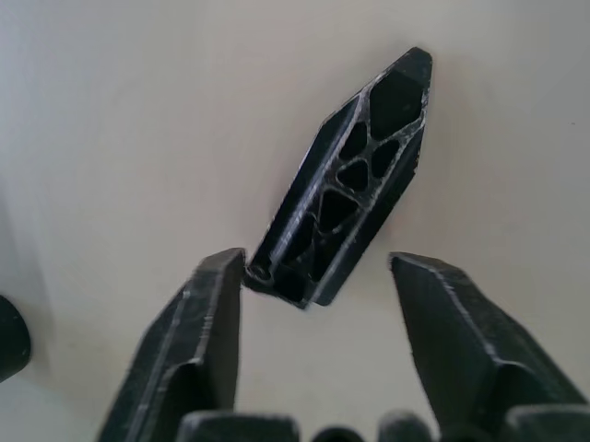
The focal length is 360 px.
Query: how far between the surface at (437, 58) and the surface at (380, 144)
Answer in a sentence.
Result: From the surface at (437, 58) to the surface at (380, 144) it is 0.027 m.
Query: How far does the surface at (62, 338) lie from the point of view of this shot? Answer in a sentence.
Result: The surface at (62, 338) lies at roughly 0.170 m from the camera.
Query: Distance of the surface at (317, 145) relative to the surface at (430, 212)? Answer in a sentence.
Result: The 3D distance between the surface at (430, 212) and the surface at (317, 145) comes to 0.036 m.
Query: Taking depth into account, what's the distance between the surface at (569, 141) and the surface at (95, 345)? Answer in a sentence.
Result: The estimated distance from the surface at (95, 345) to the surface at (569, 141) is 0.189 m.
